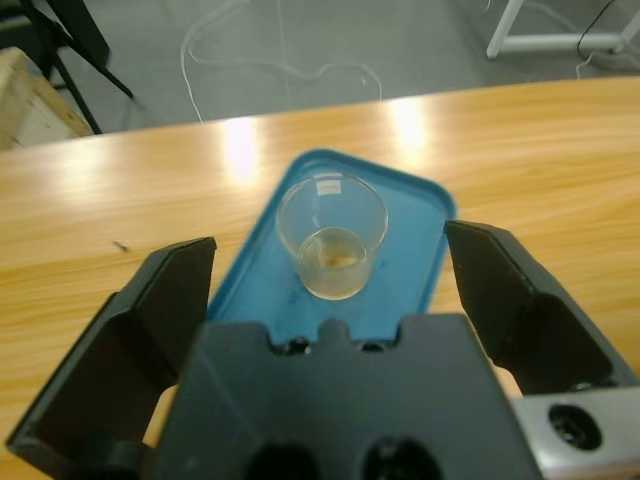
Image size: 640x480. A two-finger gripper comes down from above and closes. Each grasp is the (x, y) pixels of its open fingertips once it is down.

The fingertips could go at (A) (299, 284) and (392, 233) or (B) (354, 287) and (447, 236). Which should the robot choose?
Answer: A

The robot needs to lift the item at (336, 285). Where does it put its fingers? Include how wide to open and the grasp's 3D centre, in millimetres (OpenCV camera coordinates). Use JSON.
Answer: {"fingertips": [[282, 250], [383, 248]], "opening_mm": 90, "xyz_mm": [6, -8, 265]}

